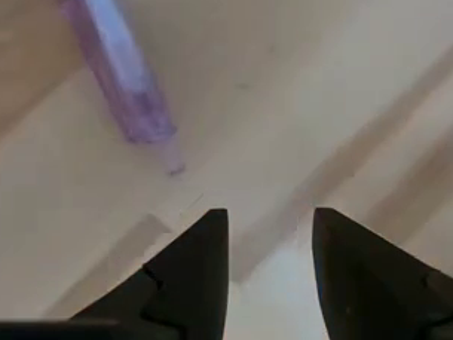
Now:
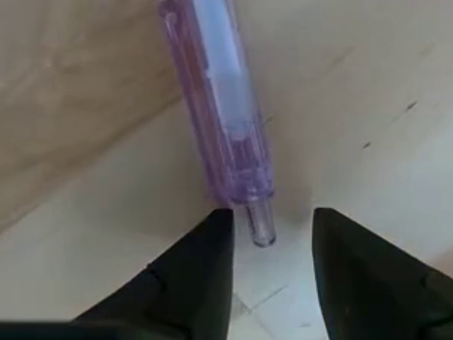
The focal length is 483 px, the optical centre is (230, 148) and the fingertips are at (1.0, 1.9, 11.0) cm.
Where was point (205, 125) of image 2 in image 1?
[109, 85]
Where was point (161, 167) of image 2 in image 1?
[77, 119]
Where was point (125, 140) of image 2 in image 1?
[43, 100]
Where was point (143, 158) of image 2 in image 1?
[61, 114]
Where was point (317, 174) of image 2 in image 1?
[207, 108]
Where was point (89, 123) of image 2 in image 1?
[11, 90]
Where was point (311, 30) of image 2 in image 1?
out of view
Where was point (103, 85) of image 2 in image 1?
[17, 58]
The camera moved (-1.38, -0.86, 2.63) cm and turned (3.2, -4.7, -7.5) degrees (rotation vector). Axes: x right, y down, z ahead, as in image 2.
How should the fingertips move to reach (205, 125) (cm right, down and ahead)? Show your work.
In image 1: (109, 85)
Lens distortion: small
Corrected for the turn = (109, 85) rotated by (-3.2, 4.7, 7.5) degrees = (158, 101)
Shift in x = 158 - 205 = -47 px
Pixels from centre = 158 - 230 = -72 px
Depth = (focal length * move right - pixels from centre * move ahead) / shift = (483 * (-1.38) - (-72) * 2.63) / (-47) = (-666.54 - (-189.36)) / (-47) = -477.18 / (-47) = 10.2 cm
Right of the camera = (x - centre x) * depth / focal length = (205 - 230) * 10.2 / 483 = -0.5 cm
Down from the camera = (y - centre y) * depth / focal length = (125 - 148) * 10.2 / 483 = -0.5 cm
From the fingertips = (right, down, depth) - fingertips = (-0.5, -0.5, 10.2) - (1.0, 1.9, 11.0) = (-1.5, -2.4, -0.8) cm
Between the fingers? no
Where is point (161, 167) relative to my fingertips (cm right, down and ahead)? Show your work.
In image 1: (77, 119)
Lens distortion: small
Corrected for the turn = (77, 119) rotated by (-3.2, 4.7, 7.5) degrees = (123, 130)
Shift in x = 123 - 161 = -38 px
Pixels from centre = 123 - 230 = -107 px
Depth = (focal length * move right - pixels from centre * move ahead) / shift = (483 * (-1.38) - (-107) * 2.63) / (-38) = (-666.54 - (-281.41)) / (-38) = -385.13 / (-38) = 10.1 cm
Right of the camera = (x - centre x) * depth / focal length = (161 - 230) * 10.1 / 483 = -1.4 cm
Down from the camera = (y - centre y) * depth / focal length = (167 - 148) * 10.1 / 483 = 0.4 cm
From the fingertips = (right, down, depth) - fingertips = (-1.4, 0.4, 10.1) - (1.0, 1.9, 11.0) = (-2.4, -1.5, -0.9) cm
Between the fingers? maybe
